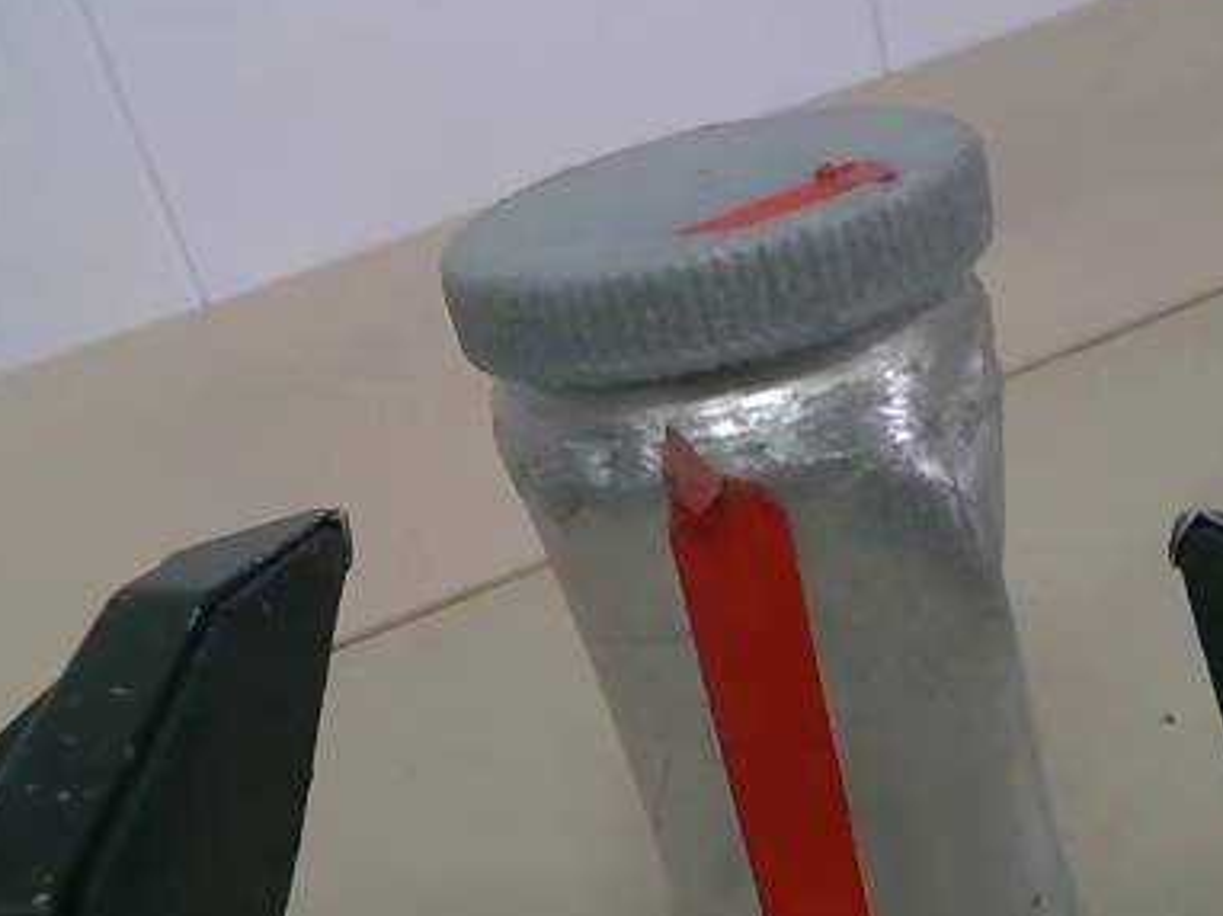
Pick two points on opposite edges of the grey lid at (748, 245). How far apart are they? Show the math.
Real size ≈ 4.4 cm
Edge pixels: (450, 305), (990, 197)
Size in pixels = √((990 - 450)² + (305 - 197)²) = 551 px
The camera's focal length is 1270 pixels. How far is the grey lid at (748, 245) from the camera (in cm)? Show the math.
Depth = focal length × real size / size in pixels = 1270 × 4.4 / 551 = 10.1 cm
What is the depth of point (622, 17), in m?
0.67
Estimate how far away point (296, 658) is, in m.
0.09
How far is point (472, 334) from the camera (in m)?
0.10
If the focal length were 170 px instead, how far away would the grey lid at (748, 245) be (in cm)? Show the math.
Depth = focal length × real size / size in pixels = 170 × 4.4 / 551 = 1.4 cm
